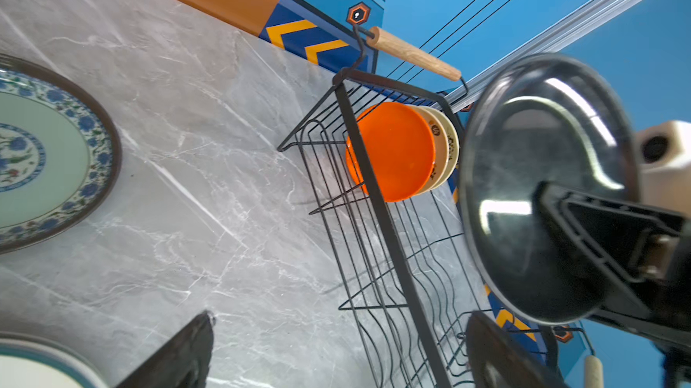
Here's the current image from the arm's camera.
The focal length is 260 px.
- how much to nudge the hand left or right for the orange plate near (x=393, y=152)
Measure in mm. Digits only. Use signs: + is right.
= +92
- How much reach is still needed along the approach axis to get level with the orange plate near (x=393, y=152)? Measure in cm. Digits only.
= 34.5
